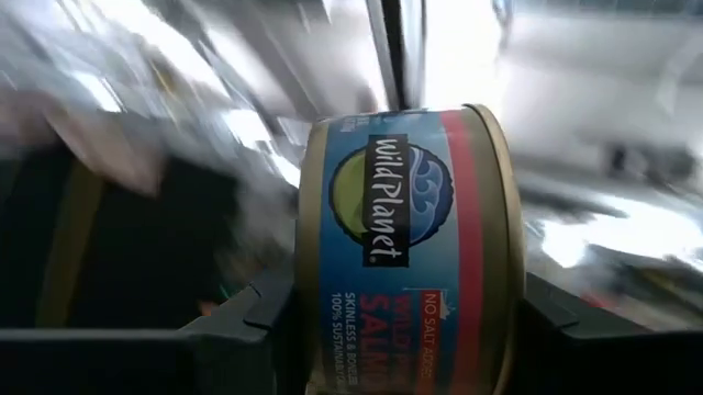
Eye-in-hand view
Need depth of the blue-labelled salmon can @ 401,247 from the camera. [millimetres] 69
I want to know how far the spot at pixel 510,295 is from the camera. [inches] 2.7
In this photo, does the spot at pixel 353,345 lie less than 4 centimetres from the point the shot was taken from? no
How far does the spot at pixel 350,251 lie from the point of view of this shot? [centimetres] 7.0
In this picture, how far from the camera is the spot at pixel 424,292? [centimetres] 6.8
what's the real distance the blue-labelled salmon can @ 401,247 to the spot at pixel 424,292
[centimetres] 1.0
